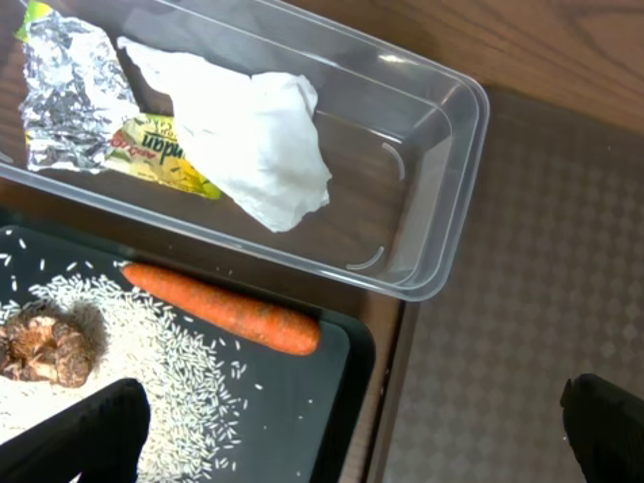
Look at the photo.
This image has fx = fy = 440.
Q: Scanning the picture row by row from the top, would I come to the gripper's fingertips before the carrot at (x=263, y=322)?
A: No.
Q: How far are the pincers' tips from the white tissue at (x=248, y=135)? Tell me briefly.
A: Distance from the fingertips to the white tissue at (x=248, y=135): 23.3cm.
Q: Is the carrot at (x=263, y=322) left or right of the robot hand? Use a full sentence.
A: With respect to the fingers, the carrot at (x=263, y=322) is located on the left.
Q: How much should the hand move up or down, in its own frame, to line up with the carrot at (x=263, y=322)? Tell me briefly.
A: Move the gripper 9.8cm down.
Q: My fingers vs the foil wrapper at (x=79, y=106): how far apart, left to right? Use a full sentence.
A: Relative to the jaws, the side-to-side position of the foil wrapper at (x=79, y=106) is 18.0cm to the left.
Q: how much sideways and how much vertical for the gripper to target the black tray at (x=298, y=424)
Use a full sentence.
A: The end effector points straight at the black tray at (x=298, y=424) after shifting 4.1cm to the left and 17.4cm down.
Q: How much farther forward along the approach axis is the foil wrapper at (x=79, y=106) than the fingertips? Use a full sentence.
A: Looking down the gripper's axis, the fingertips are behind the foil wrapper at (x=79, y=106) by 22.1cm.
